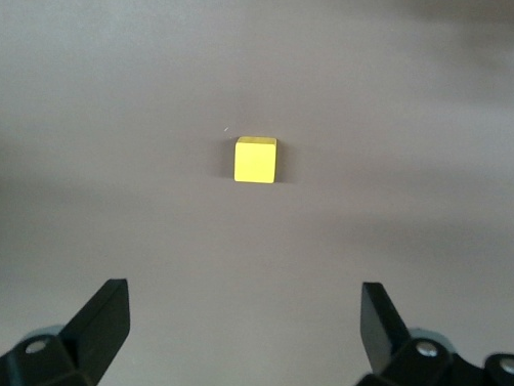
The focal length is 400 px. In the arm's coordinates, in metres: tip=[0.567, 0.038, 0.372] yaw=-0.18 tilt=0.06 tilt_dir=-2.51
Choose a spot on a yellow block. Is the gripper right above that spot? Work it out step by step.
Yellow block: at (255, 157)
Where the gripper would land: (274, 154)
Error right in the image ≈ -0.024 m
Error up in the image ≈ -0.004 m
Image right, in the arm's axes = (cos(yaw), sin(yaw)) = (cos(-0.18), sin(-0.18)) = (0.984, -0.179)
Image up, in the arm's axes = (-sin(yaw), cos(yaw)) = (0.179, 0.984)
Move = error right × image right + error up × image up = -0.024 × (0.984, -0.179) + (-0.004) × (0.179, 0.984) = (-0.024, 0.000) m
Goal = tip + move = (0.567, 0.038) + (-0.024, 0.000) = (0.543, 0.038) m
Length of the move = √((-0.024)² + 0.000²) = 0.024 m
Lined up (within 0.02 m)? 0.024 ≥ 0.02, so no
